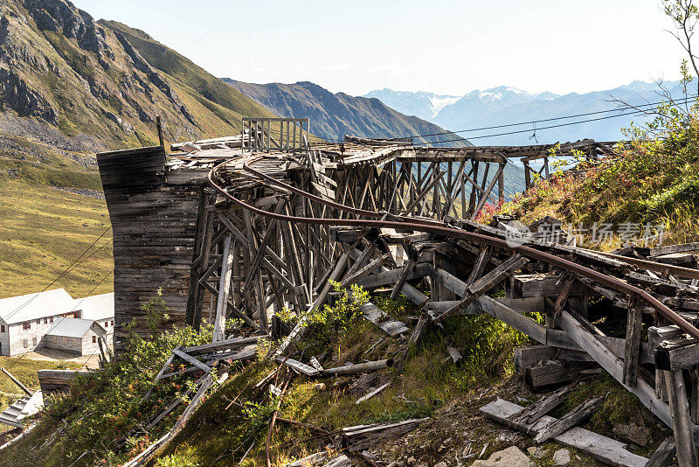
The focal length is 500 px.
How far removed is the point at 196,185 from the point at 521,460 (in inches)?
530

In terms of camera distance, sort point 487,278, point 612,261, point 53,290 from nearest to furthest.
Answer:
point 612,261 < point 487,278 < point 53,290

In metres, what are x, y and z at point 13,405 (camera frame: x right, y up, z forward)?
(-21.21, -10.84, 31.30)

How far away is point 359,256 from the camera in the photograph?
24.7ft

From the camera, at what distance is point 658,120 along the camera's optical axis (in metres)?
9.59

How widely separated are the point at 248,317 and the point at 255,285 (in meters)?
0.78

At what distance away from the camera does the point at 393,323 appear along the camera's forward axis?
6.56 metres

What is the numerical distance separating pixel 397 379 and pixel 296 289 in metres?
6.37

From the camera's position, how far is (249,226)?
11.2m

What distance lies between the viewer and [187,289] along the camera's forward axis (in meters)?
16.1

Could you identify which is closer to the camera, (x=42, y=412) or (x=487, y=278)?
(x=487, y=278)

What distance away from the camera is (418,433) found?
4.55 m

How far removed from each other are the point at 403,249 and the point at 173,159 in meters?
11.7

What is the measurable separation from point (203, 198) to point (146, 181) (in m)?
4.54

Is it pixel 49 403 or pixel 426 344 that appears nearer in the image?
pixel 426 344

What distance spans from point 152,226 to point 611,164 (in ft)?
43.0

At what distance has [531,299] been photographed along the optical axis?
16.5 feet

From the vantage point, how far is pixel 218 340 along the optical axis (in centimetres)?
929

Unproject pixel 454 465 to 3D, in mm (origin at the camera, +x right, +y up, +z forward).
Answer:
(846, -1865, 3984)

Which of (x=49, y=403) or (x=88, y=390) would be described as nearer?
(x=88, y=390)

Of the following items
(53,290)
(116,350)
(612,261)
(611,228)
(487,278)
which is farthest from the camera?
(53,290)

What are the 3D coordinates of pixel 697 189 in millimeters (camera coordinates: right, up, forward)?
(5472, 693, 7789)

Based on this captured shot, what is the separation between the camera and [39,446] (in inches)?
480
